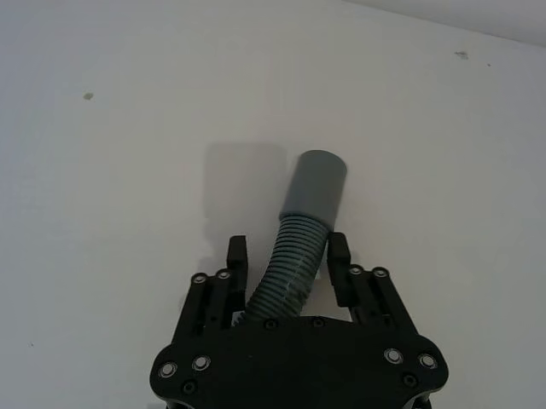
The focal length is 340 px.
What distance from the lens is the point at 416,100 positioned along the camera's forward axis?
24.5 cm

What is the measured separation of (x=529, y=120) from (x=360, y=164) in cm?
13.8

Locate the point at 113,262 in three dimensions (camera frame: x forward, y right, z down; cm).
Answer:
(17.7, -8.6, 3.1)

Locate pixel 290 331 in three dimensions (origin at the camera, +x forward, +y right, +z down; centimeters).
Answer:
(11.4, 0.5, 4.4)

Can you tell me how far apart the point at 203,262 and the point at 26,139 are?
5.24 inches

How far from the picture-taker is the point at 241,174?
0.660ft

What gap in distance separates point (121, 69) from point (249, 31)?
0.100 metres

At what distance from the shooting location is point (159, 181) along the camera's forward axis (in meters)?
0.194

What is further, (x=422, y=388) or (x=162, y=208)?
(x=162, y=208)

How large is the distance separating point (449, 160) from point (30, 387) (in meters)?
0.261

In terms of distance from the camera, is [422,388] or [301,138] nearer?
[422,388]

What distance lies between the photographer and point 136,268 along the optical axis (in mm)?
177

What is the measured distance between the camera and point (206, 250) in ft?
0.597

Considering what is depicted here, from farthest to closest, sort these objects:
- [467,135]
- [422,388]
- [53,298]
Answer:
1. [467,135]
2. [53,298]
3. [422,388]

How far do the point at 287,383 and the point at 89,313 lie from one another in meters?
0.118

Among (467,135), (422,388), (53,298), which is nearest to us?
(422,388)

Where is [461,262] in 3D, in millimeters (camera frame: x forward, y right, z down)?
(193, 109, 34)

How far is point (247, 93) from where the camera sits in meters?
0.228

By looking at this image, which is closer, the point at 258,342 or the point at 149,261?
the point at 258,342

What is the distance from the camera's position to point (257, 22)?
0.262 metres

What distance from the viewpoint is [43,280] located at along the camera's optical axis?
16.9 centimetres

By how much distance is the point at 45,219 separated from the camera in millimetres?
182

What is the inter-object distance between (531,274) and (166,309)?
0.204 m
